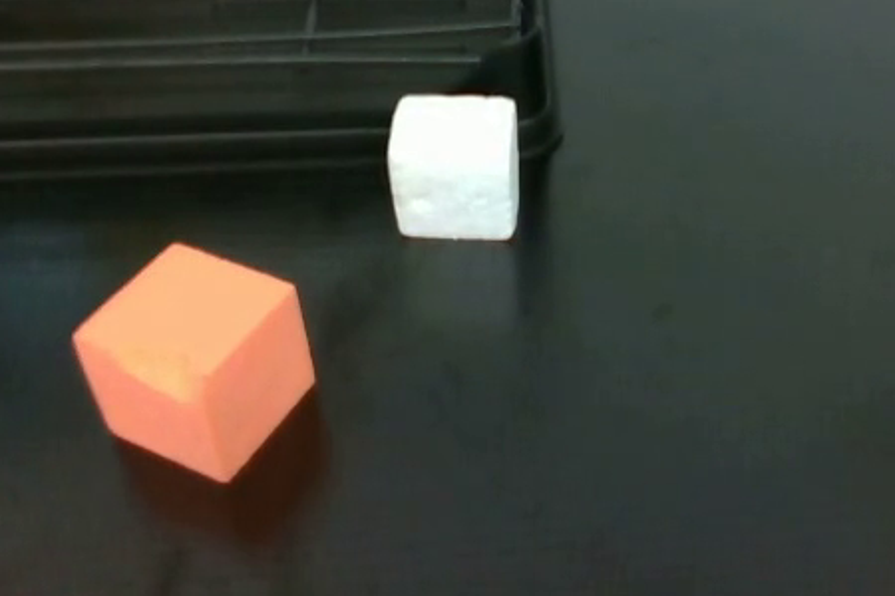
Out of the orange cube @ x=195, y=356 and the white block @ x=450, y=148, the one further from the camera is the white block.
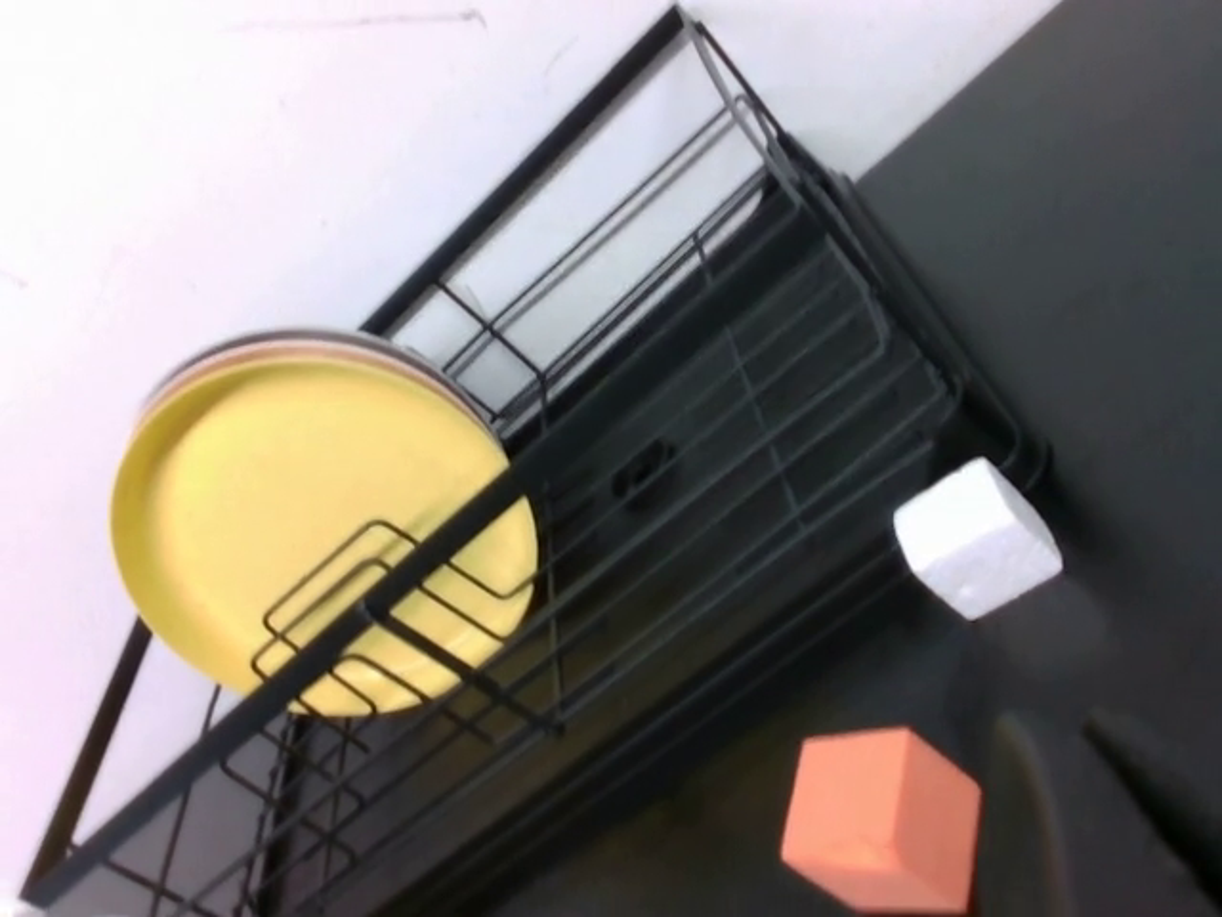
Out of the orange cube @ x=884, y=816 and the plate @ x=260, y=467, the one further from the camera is the plate.
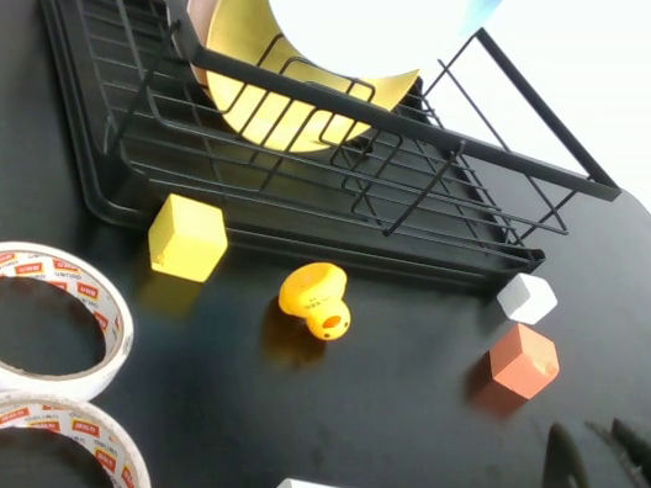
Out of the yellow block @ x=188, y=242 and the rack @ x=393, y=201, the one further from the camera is the rack.
